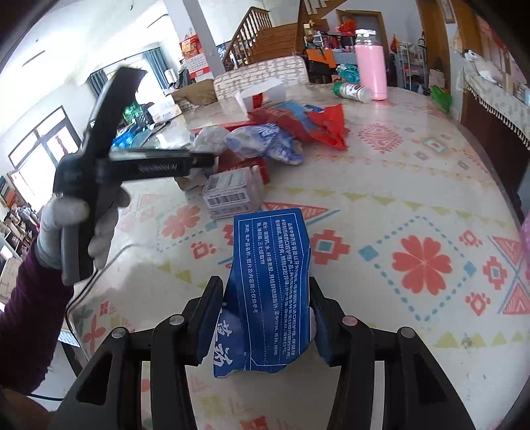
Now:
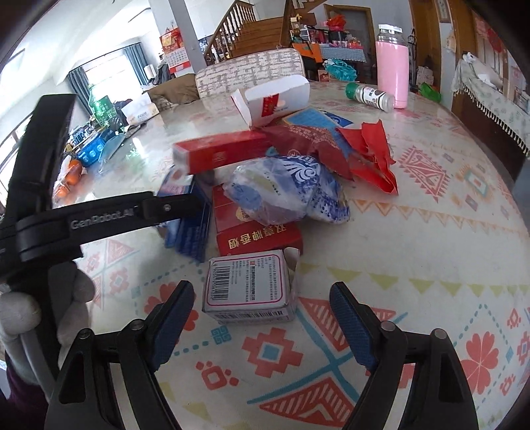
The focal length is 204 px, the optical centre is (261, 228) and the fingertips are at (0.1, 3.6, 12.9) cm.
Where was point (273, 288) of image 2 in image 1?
[240, 180]
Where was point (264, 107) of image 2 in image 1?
[254, 102]
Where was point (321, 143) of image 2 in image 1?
[281, 116]
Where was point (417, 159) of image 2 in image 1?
[376, 131]
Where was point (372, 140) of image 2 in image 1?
[330, 117]
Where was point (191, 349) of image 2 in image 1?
[190, 236]
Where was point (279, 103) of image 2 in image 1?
[264, 98]
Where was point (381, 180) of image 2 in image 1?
[331, 140]
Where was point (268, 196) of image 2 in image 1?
[244, 142]
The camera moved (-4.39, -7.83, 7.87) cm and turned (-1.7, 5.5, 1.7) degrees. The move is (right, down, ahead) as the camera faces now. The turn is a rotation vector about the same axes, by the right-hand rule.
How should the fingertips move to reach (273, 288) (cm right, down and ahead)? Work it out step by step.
In image 1: (240, 180)
Lens distortion: small
Without the rotation = (240, 180) rotated by (1.7, -5.5, -1.7) degrees = (218, 174)
Disparity in y = 174 − 288 = -114 px
Pixels from centre = 174 − 228 = -54 px
Depth = (focal length × move down − pixels from centre × move ahead) ÷ disparity = (204 × (-7.83) − (-54) × 7.87) ÷ (-114) = (-1597.32 − (-424.98)) ÷ (-114) = -1172.34 ÷ (-114) = 10.3 cm
Right of the camera = (x − centre x) × depth ÷ focal length = (273 − 261) × 10.3 ÷ 204 = 0.6 cm
Down from the camera = (y − centre y) × depth ÷ focal length = (288 − 228) × 10.3 ÷ 204 = 3.0 cm
From the fingertips = (right, down, depth) − fingertips = (0.6, 3.0, 10.3) − (0.1, 3.6, 12.9) = (0.5, -0.6, -2.6) cm
Between the fingers? maybe
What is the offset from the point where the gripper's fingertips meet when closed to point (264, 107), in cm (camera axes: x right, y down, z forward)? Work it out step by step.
In image 1: (254, 102)
Lens distortion: too large to triangulate
Depth by eye ≈ 17.7 cm
Right of the camera ≈ 0.3 cm
Down from the camera ≈ -12.1 cm
From the fingertips = (right, down, depth) − fingertips = (0.3, -12.1, 17.7) − (0.1, 3.6, 12.9) = (0.2, -15.7, 4.8) cm
Between the fingers? no
